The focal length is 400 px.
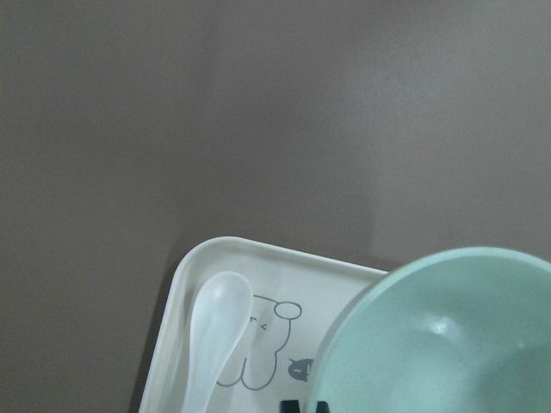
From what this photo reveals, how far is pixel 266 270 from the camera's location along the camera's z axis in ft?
0.887

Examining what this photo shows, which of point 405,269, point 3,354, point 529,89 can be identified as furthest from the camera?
point 529,89

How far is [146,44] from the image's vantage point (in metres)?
0.260

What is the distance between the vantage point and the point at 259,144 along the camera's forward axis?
274 millimetres

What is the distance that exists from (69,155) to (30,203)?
0.037 meters

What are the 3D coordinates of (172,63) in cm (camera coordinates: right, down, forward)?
(-6.8, -9.6, 26.3)

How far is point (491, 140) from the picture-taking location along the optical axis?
12.19 inches

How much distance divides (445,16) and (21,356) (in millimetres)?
374

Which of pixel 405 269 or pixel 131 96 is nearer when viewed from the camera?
pixel 405 269

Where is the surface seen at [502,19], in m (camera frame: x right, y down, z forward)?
(0.178, -0.149, 0.314)

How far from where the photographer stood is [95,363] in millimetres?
251

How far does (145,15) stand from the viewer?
0.261 metres

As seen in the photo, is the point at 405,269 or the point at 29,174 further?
the point at 29,174

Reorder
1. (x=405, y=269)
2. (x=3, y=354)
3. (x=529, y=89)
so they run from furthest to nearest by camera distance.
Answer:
(x=529, y=89), (x=3, y=354), (x=405, y=269)

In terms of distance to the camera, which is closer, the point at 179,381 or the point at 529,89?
the point at 179,381

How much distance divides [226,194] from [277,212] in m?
0.037

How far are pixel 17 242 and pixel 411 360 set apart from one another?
235mm

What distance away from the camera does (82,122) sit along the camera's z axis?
252 millimetres

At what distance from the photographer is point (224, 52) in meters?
0.270

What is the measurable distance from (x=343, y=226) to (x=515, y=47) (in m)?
0.202

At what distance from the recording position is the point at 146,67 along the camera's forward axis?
260mm

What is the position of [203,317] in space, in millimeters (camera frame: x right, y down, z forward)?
(-45, 67, 249)

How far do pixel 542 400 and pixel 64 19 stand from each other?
0.340 metres
